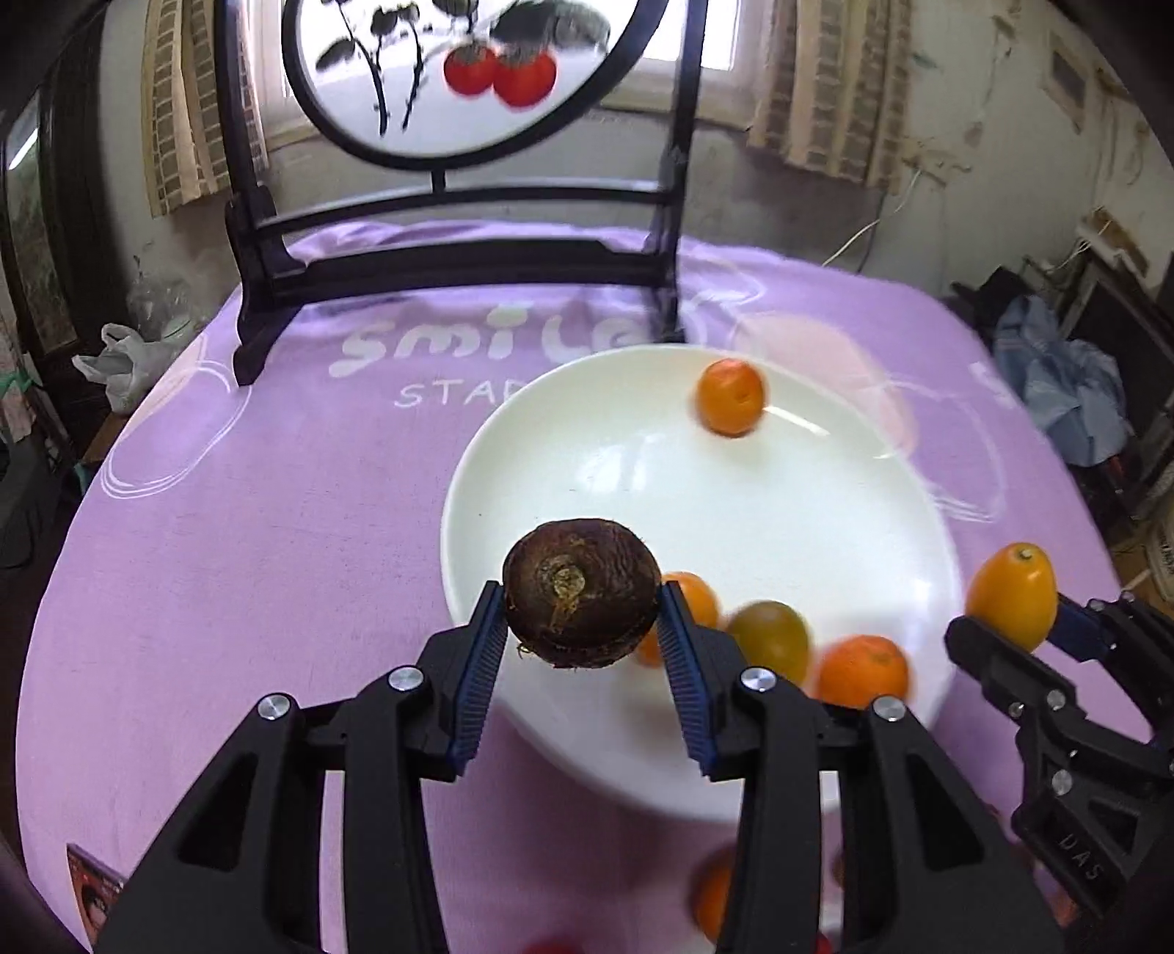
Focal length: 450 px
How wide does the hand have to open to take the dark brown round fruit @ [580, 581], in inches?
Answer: 1.6
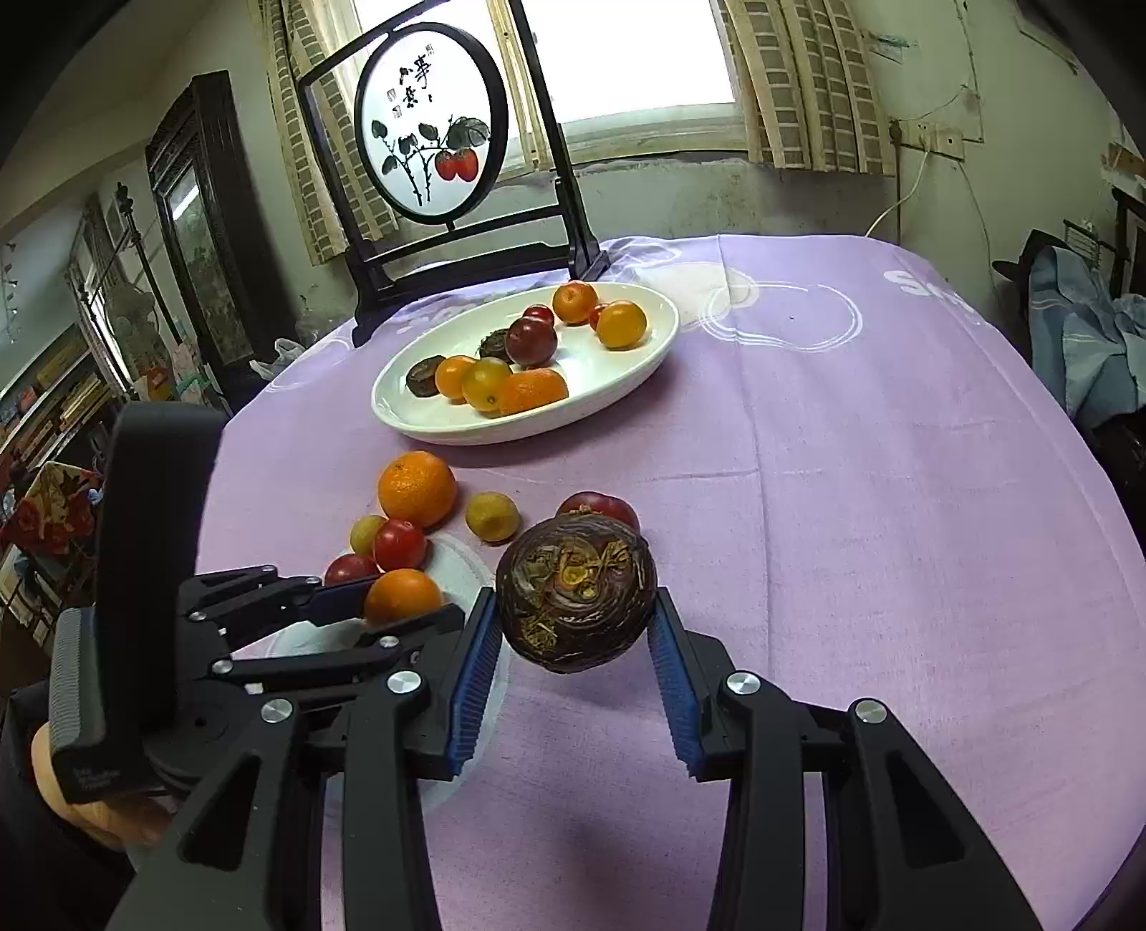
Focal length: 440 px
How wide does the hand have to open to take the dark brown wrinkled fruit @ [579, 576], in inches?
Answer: 1.6
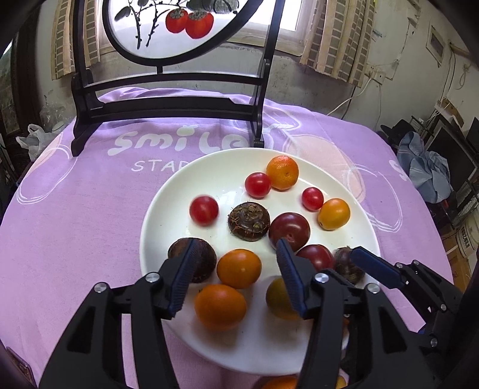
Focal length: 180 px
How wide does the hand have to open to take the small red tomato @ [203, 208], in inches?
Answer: 1.1
